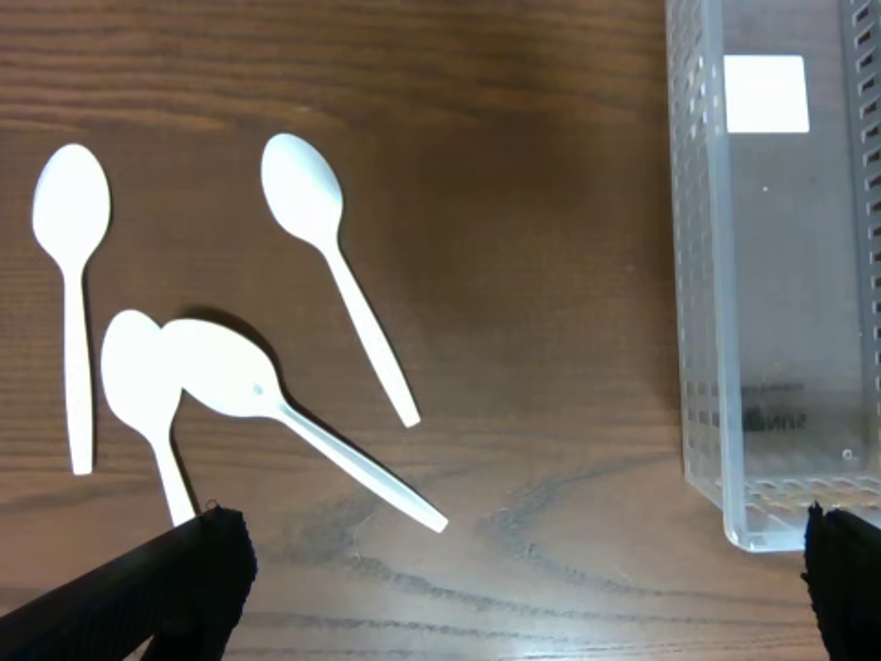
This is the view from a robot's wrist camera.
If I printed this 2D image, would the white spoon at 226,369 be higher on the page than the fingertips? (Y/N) Y.
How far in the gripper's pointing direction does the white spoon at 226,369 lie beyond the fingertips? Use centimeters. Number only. 18.8
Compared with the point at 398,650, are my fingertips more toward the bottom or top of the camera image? Top.
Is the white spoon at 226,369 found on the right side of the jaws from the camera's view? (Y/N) N.
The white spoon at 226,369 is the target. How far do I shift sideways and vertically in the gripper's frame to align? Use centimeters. 14.8 to the left, 7.7 down
